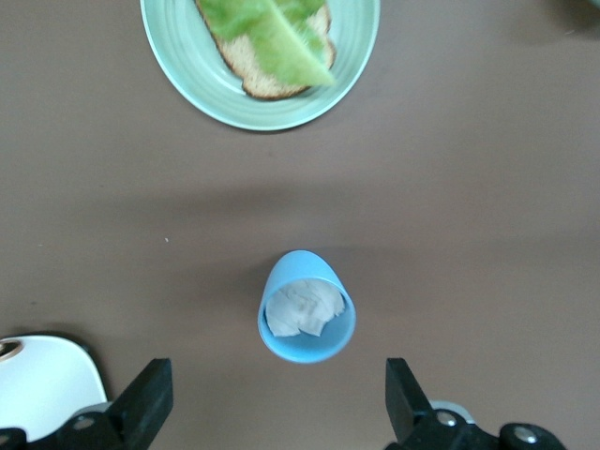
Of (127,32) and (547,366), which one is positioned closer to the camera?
(127,32)

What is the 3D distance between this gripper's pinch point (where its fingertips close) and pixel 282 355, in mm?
150

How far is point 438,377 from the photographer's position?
1.442ft

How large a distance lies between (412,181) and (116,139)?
0.295 metres

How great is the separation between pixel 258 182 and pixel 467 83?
227 mm

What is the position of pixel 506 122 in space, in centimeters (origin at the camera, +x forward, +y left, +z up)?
(36.6, -20.7, 10.8)

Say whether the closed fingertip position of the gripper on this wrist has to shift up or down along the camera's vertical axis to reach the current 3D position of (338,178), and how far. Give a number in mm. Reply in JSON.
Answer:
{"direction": "up", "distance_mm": 114}

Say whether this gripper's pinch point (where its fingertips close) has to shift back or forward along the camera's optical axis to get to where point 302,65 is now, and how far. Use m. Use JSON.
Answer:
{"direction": "forward", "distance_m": 0.132}

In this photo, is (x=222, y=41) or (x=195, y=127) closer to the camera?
(x=222, y=41)

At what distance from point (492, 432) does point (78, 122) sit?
1.962 ft

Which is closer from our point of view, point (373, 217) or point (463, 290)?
point (373, 217)

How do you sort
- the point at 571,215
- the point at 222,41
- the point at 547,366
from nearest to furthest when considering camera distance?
1. the point at 222,41
2. the point at 571,215
3. the point at 547,366

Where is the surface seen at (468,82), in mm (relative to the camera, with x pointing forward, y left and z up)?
(353, -162, 143)

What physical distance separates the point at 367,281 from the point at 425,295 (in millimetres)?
69

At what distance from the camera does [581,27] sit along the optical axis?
13.67 inches

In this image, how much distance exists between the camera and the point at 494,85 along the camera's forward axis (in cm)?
35.6

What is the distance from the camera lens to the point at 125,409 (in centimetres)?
11.5

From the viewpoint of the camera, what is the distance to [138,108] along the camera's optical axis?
0.339m

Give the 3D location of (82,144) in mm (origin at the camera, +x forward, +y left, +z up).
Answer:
(344, 211, 81)

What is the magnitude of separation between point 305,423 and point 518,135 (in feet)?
1.337

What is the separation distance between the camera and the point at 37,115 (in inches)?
13.19

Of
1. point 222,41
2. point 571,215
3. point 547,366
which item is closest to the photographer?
point 222,41

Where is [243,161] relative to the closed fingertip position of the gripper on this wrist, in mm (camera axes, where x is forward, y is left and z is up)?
(195, 49, 129)

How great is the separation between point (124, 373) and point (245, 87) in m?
0.340

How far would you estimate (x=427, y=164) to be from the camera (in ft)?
1.219

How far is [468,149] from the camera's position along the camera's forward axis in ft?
1.215

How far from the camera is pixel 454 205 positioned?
38.5 cm
